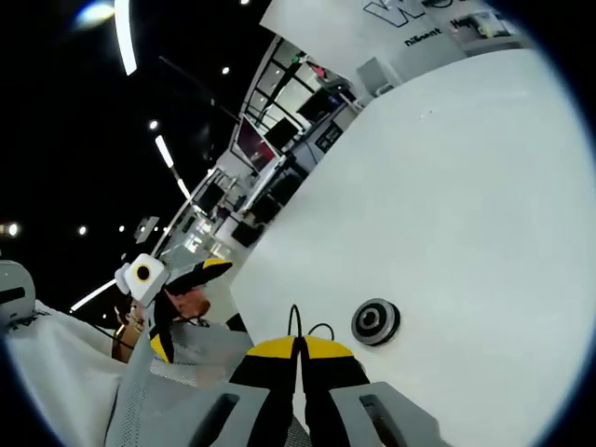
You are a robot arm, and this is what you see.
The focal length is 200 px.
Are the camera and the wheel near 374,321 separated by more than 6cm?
yes
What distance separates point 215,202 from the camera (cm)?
roughly 341.8cm
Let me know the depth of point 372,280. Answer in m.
roughly 0.201m
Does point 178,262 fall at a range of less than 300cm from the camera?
no
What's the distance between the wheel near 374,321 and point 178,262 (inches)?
roughly 215.7in
